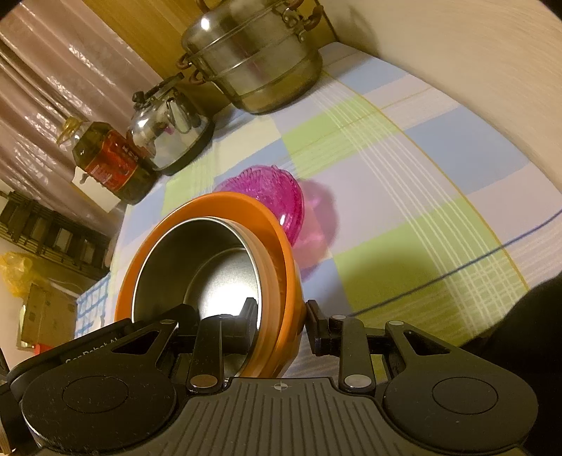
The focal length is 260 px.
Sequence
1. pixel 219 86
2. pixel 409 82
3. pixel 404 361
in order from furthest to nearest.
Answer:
pixel 219 86, pixel 409 82, pixel 404 361

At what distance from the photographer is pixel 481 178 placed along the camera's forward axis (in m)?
0.238

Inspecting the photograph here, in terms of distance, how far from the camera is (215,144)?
0.631m

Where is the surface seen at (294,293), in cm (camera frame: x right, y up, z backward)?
(0.6, -2.1, -10.9)

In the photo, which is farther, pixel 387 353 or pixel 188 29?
pixel 188 29

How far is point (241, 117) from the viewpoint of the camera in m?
0.631

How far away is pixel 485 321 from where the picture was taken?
0.587 feet

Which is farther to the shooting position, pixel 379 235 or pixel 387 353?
pixel 379 235

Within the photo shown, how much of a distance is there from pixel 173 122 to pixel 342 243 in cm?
51.2

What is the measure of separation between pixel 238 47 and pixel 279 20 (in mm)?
102

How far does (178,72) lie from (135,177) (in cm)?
34.1

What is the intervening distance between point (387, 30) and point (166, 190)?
657mm

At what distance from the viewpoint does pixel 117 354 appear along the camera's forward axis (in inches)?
2.38

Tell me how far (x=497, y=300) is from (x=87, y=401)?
0.287 meters

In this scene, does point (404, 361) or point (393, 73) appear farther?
point (393, 73)

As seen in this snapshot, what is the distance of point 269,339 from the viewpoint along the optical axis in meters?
0.103

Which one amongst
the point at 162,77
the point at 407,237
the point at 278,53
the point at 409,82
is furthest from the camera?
the point at 162,77

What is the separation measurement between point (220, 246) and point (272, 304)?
7.3 cm

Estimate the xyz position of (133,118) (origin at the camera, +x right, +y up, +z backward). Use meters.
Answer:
(-0.409, 0.347, -0.595)

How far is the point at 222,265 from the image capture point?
0.174 metres

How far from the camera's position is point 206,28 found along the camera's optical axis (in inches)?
15.09

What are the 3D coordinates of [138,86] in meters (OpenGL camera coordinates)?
(-0.884, 0.978, -1.269)

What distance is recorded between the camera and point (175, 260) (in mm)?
167
